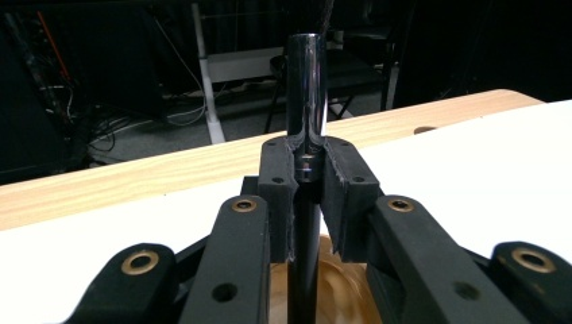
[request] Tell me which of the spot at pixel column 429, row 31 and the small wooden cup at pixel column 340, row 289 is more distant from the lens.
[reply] spot at pixel column 429, row 31
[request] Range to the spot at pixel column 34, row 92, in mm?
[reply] 1062
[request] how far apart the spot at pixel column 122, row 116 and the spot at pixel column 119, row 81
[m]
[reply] 0.282
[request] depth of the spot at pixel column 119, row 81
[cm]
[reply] 143.0
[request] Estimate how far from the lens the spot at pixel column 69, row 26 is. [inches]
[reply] 52.9
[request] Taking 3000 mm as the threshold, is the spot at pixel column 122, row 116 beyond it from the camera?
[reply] nope
